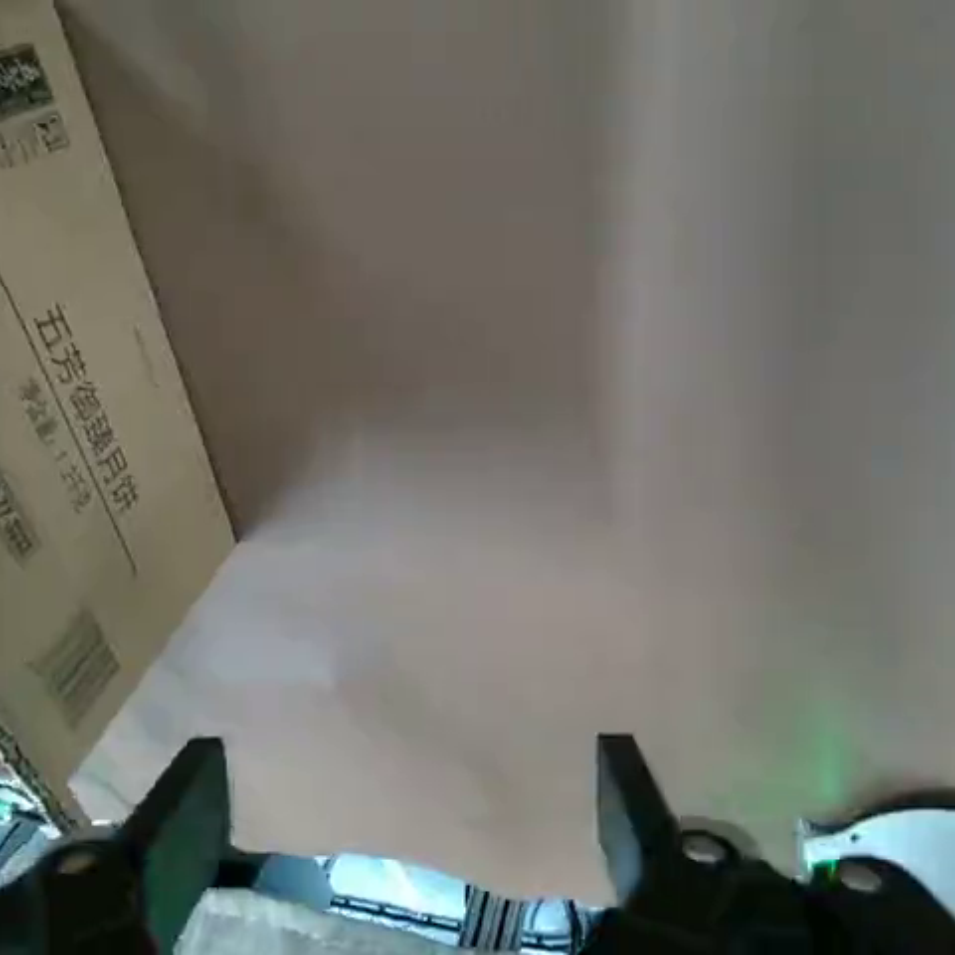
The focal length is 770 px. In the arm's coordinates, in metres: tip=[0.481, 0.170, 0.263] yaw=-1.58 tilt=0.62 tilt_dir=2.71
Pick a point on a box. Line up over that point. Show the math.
Box: at (22, 496)
Going straight down, the gripper lands at: (601, 258)
Gap right in the picture ≈ -0.248 m
Gap up in the picture ≈ -0.092 m
Picture right, in the arm's axes = (cos(yaw), sin(yaw)) = (cos(-1.58), sin(-1.58)) = (-0.009, -1.000)
Picture up, in the arm's axes = (-sin(yaw), cos(yaw)) = (1.000, -0.009)
Move = gap right * picture right + gap up * picture up = -0.248 * (-0.009, -1.000) + (-0.092) * (1.000, -0.009) = (-0.090, 0.249) m
Target = tip + move = (0.481, 0.170) + (-0.090, 0.249) = (0.391, 0.419) m
Distance to move = sqrt((-0.090)^2 + 0.249^2) = 0.265 m
Lined up already (within 0.02 m)? 0.265 >= 0.02, so no
